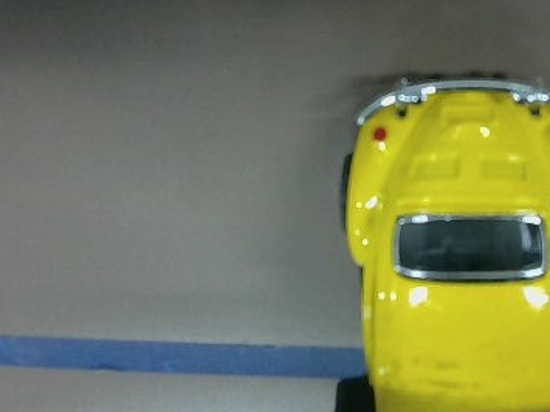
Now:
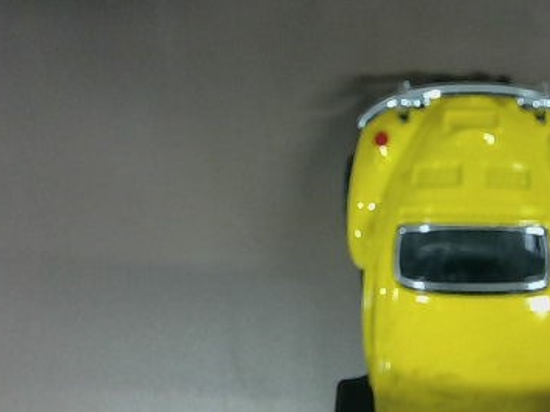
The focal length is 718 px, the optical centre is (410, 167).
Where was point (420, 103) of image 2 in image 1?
moved
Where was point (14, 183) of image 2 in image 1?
out of view
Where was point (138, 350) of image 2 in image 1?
[66, 103]
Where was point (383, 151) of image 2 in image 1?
moved
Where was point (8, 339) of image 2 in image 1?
out of view
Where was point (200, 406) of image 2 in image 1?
[145, 175]
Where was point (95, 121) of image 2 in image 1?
out of view
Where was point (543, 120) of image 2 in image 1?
moved
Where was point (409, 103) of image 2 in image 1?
moved
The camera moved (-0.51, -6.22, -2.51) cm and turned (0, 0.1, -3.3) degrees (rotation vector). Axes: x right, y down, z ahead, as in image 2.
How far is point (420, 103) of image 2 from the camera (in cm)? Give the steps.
Same point in image 1: it moved, so can't triangulate
Estimated depth ≈ 13.4 cm
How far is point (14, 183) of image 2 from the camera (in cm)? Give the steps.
Same point in image 1: out of view, so can't triangulate
Estimated depth ≈ 15.6 cm
